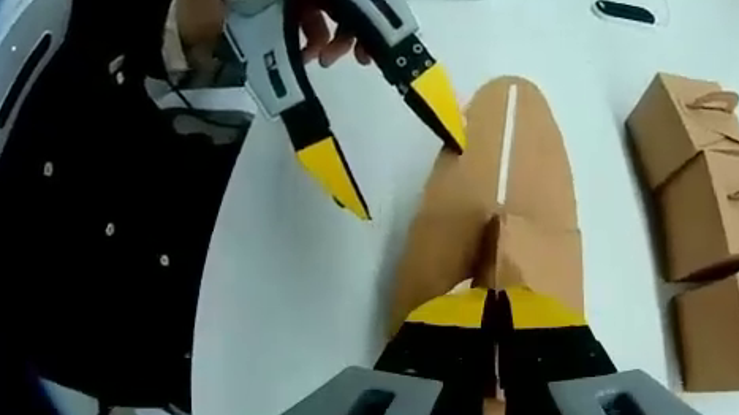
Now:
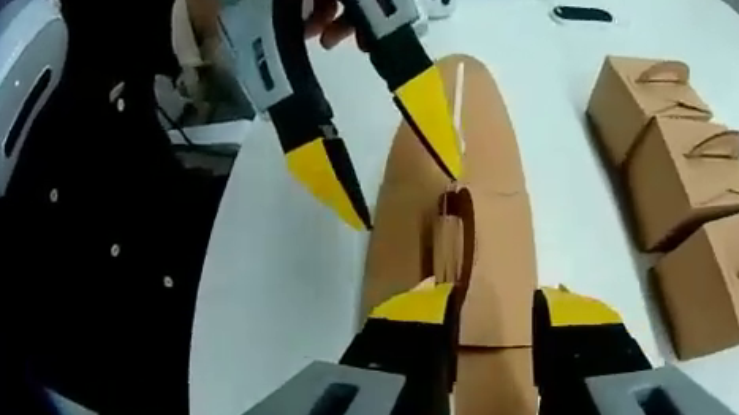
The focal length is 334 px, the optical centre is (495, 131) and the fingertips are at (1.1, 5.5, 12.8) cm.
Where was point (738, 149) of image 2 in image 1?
out of view
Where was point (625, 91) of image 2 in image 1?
[676, 116]
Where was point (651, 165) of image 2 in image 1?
[690, 197]
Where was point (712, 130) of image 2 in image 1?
out of view
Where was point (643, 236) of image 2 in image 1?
[670, 266]
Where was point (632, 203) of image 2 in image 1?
[663, 230]
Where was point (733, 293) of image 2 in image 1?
out of view
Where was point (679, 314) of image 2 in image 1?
[694, 350]
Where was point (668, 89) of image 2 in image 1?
[716, 118]
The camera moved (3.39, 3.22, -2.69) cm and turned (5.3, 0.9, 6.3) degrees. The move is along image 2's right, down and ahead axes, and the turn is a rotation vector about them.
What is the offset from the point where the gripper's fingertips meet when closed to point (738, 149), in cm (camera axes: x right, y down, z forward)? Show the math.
Match in image 1: out of view, so can't triangulate
Depth ≈ 23.5 cm
Right of the camera ≈ 21.1 cm
Down from the camera ≈ 1.6 cm
Offset = (right, down, depth) - fingertips = (21.1, 1.6, 23.5) - (1.1, 5.5, 12.8) = (20.0, -3.9, 10.7) cm
Between the fingers? no
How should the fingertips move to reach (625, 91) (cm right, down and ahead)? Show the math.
Match in image 1: (676, 116)
Lens distortion: too large to triangulate
Depth ≈ 30.7 cm
Right of the camera ≈ 12.7 cm
Down from the camera ≈ -3.9 cm
Offset = (right, down, depth) - fingertips = (12.7, -3.9, 30.7) - (1.1, 5.5, 12.8) = (11.6, -9.4, 17.9) cm
Between the fingers? no
